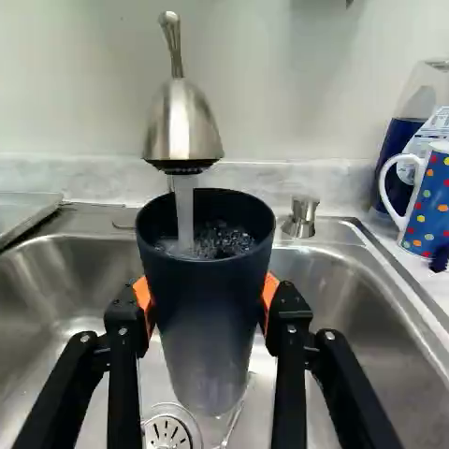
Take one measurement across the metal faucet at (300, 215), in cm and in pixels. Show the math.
Real size ≈ 6.3 cm
Endpoints: (297, 236), (303, 196)
Size in the image = sqrt((303 - 297)^2 + (236 - 196)^2) = 40 px
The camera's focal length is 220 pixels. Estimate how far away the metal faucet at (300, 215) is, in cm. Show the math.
Depth = focal length * real size / size in the image = 220 * 6.3 / 40 = 34.6 cm
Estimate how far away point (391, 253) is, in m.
0.313
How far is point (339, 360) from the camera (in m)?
0.104
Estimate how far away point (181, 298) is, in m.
0.098
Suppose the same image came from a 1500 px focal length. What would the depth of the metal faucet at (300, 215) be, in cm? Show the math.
Depth = focal length * real size / size in the image = 1500 * 6.3 / 40 = 236.2 cm
